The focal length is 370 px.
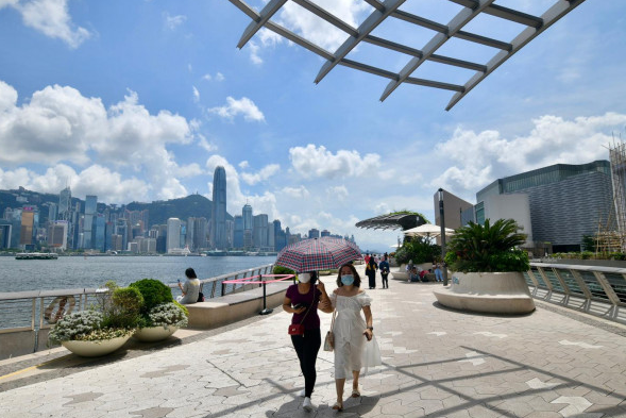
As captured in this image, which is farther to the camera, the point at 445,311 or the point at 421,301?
the point at 421,301

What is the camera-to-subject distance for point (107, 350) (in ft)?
21.4

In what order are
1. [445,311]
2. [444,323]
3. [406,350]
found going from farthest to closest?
1. [445,311]
2. [444,323]
3. [406,350]

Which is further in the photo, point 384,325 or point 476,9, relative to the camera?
point 384,325

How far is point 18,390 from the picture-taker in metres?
4.93

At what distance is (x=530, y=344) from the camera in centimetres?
660

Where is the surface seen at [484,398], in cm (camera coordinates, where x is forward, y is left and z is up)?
(417, -186, -206)

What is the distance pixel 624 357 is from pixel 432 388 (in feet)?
10.6

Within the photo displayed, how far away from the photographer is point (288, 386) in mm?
4820

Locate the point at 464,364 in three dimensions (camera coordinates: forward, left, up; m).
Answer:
(5.52, -2.19, -2.25)

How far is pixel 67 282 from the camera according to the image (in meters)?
49.7

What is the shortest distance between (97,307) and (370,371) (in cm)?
549

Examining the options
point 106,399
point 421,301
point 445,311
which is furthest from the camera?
point 421,301

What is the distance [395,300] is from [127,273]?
67205 mm

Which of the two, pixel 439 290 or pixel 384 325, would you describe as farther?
pixel 439 290

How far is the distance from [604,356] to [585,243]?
71.7 meters

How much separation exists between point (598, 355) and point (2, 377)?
29.7 ft

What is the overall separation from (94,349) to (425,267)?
19.2 metres

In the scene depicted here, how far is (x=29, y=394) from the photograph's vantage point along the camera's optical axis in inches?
187

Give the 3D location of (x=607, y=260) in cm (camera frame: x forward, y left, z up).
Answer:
(2552, -1940, -338)

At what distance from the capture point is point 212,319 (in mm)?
9339

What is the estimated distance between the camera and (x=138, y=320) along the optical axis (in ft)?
23.9

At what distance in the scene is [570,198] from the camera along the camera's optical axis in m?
71.4
